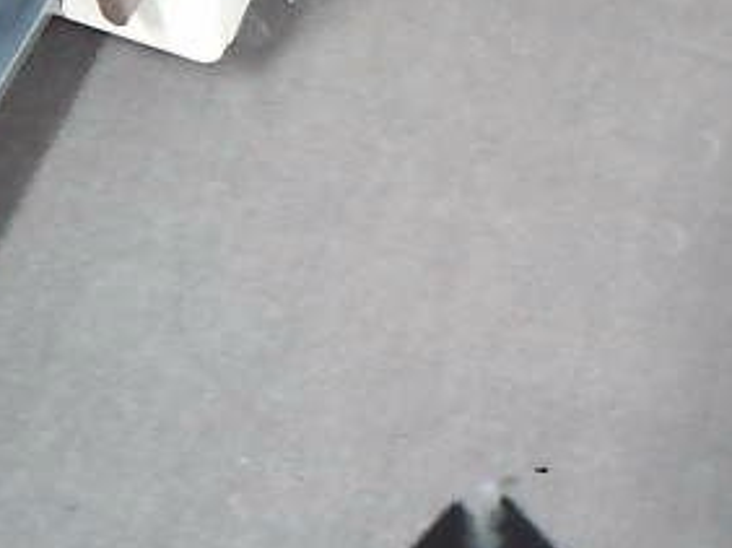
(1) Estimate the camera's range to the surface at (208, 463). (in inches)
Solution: Approximately 17.3 inches
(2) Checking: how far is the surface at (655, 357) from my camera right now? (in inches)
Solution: Approximately 18.6 inches
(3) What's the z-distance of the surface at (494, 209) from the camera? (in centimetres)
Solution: Approximately 49.7 centimetres
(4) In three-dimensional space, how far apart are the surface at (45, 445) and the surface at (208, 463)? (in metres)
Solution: Approximately 0.058 metres
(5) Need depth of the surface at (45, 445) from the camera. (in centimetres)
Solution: Approximately 43.7 centimetres
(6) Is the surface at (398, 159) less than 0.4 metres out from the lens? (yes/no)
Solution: No
